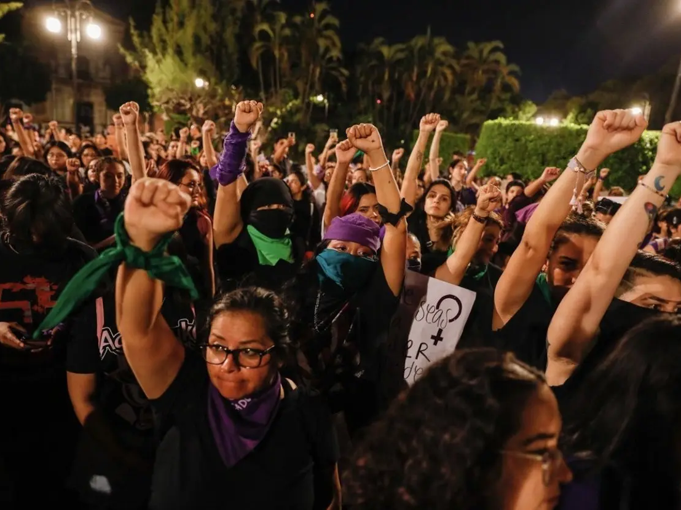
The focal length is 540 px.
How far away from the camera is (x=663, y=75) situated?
1806 inches

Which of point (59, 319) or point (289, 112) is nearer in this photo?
point (59, 319)

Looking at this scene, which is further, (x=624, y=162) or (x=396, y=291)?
(x=624, y=162)

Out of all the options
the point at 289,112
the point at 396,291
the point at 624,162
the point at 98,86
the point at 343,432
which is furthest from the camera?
the point at 98,86

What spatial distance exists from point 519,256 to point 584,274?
29 centimetres

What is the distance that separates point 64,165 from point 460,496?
696cm

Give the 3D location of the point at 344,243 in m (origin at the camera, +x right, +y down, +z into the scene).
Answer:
(0.02, -0.06, 3.04)

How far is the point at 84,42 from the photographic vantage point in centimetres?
5803

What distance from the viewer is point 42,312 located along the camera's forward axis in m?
2.69

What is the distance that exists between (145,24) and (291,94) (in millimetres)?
15175

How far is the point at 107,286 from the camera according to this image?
208cm

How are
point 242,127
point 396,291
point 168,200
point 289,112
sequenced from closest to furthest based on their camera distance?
point 168,200, point 396,291, point 242,127, point 289,112

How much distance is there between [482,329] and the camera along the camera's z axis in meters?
2.62

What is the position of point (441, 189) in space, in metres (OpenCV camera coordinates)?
(0.90, -0.58, 4.77)

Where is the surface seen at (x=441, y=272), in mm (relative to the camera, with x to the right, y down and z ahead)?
(577, 102, 3067)

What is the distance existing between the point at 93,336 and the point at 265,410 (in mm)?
878

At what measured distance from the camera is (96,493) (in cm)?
228

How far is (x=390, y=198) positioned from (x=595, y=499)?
5.60ft

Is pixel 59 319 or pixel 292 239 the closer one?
pixel 59 319

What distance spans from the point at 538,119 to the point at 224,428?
20.4 m

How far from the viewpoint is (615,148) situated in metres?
2.20

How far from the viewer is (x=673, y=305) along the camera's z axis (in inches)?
92.2

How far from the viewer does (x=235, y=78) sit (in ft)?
96.2
